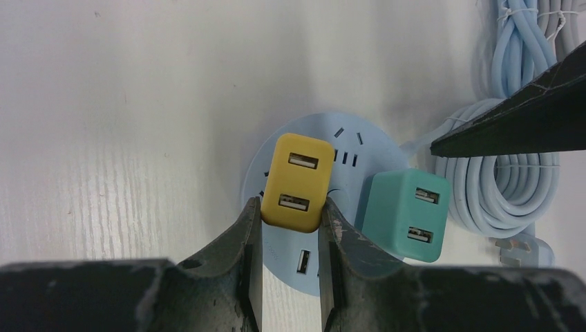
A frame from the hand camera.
Prompt: If the photo were rotated 180 degrees, would the yellow plug at 302,164 be to the left or right of the teal plug at 405,195? Answer in JSON.
Response: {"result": "right"}

Prompt: If I drag the yellow plug at 302,164 straight away from the teal plug at 405,195, which way does it move in the image, right or left? Answer in JSON.
Response: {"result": "left"}

Prompt: Were both items moved onto the same ray from the camera without changing their distances, which would be the occluder, the round blue socket or the yellow plug at 302,164? Answer in JSON.
Response: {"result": "the yellow plug"}

Prompt: For a time-of-flight sensor at the lens, would the yellow plug at 302,164 or the round blue socket return its echo earlier? Answer the round blue socket or the yellow plug at 302,164. Answer in JSON.
Response: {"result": "the yellow plug"}

